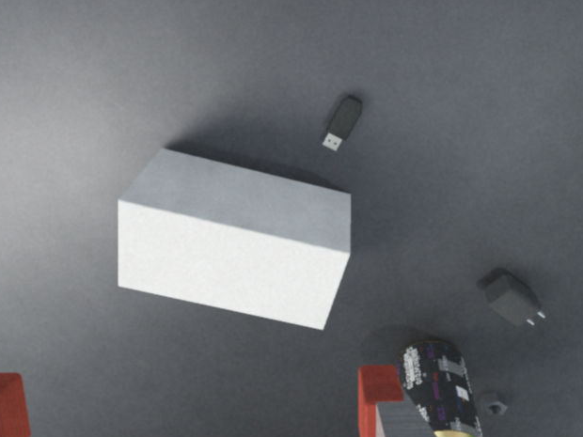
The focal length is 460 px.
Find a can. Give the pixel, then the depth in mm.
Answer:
(440, 390), 426 mm

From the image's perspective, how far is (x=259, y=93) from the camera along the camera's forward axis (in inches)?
14.04

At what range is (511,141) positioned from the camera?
353mm

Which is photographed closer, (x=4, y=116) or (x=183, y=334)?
(x=4, y=116)

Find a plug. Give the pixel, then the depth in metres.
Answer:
(342, 121), 0.350 metres

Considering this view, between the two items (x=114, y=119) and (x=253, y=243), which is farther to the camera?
(x=114, y=119)

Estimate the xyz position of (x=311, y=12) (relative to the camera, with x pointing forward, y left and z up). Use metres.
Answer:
(0.320, -0.014, 0.144)

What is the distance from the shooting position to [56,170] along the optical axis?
1.366ft

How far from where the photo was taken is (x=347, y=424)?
578 mm

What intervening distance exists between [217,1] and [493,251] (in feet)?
1.019

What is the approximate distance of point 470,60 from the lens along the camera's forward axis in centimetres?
32.4

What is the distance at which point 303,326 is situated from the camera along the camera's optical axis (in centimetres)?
49.0

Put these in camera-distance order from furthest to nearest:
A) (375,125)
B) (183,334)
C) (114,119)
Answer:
(183,334)
(114,119)
(375,125)

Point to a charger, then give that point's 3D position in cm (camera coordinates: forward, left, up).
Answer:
[512, 300], at (40.5, -20.1, -7.4)

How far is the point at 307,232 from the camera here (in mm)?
335

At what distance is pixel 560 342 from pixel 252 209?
1.183ft

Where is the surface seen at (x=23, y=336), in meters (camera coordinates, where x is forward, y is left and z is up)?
(0.545, 0.302, -0.134)

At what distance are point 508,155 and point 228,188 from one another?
0.740 feet

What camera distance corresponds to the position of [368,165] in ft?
1.244

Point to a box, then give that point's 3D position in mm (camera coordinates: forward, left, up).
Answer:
(233,239), at (328, 40, -15)

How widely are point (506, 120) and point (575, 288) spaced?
19.6cm
